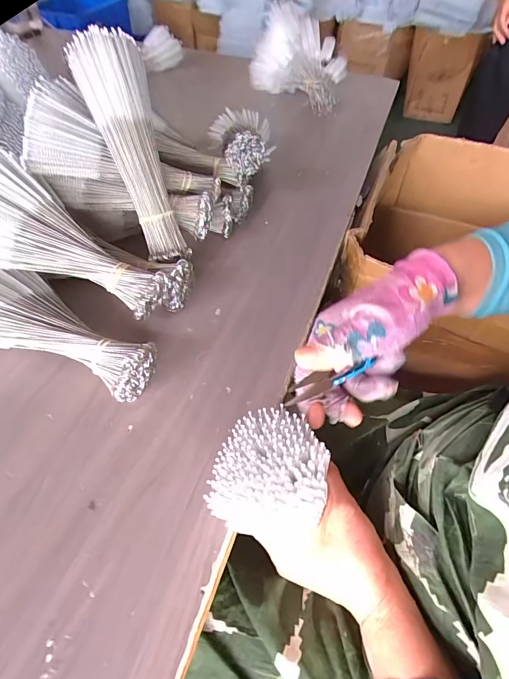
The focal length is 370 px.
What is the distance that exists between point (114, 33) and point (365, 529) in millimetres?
471

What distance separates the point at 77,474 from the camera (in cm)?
29.7

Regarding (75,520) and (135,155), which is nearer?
(75,520)

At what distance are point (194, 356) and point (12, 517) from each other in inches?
7.55

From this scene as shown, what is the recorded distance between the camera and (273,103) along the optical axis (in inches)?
32.45

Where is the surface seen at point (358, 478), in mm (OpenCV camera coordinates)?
(103, 139, 370)

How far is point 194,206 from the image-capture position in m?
0.42

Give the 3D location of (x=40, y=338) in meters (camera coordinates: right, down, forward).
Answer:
(-0.189, -0.001, 0.326)

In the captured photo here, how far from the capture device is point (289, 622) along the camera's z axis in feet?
0.95

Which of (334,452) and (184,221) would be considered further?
(184,221)

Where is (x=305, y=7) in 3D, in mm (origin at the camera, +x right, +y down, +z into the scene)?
(303, -1989, 2223)

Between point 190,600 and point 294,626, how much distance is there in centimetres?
10.0

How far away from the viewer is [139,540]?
0.27 m

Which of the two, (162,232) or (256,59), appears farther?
(256,59)

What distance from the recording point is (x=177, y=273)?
388 millimetres

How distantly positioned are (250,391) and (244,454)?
9.2 cm

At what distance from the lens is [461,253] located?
0.28m

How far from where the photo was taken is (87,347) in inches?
12.91

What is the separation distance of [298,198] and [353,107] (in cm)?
39.9

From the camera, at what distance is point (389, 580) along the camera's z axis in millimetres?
254

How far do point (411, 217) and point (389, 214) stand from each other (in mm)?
46

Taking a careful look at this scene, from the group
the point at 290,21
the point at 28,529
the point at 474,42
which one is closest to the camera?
the point at 28,529

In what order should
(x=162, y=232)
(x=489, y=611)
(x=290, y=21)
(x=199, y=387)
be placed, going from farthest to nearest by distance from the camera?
(x=290, y=21) → (x=162, y=232) → (x=199, y=387) → (x=489, y=611)
